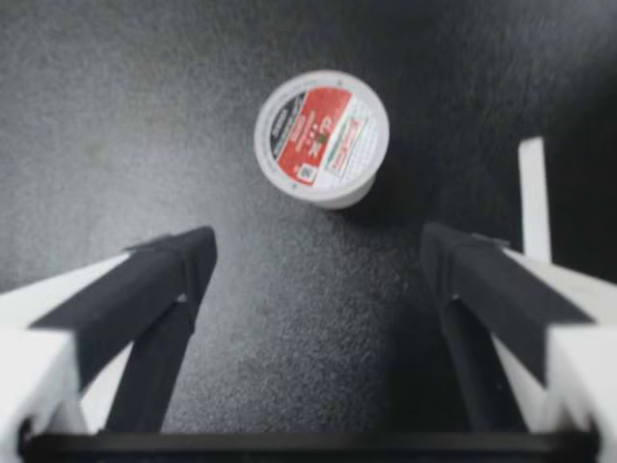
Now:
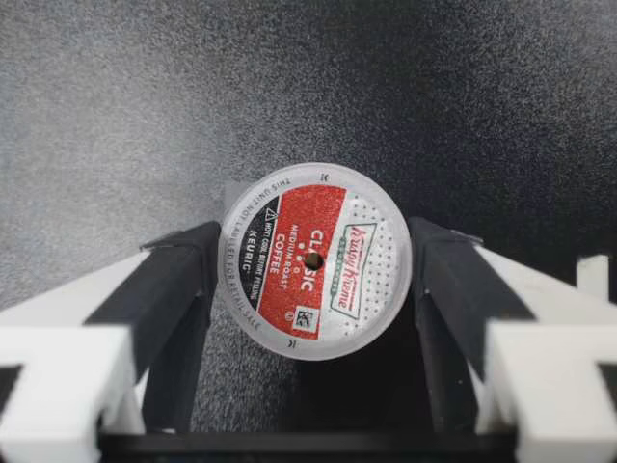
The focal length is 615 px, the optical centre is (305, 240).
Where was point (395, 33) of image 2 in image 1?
out of view
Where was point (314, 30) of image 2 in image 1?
out of view
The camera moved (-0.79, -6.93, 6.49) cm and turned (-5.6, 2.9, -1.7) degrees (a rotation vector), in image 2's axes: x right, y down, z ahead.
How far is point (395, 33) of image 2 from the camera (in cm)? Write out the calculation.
Match in image 1: out of view, so can't triangulate
Depth ≈ 19.4 cm
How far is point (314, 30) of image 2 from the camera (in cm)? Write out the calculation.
Match in image 1: out of view, so can't triangulate
Depth ≈ 19.7 cm
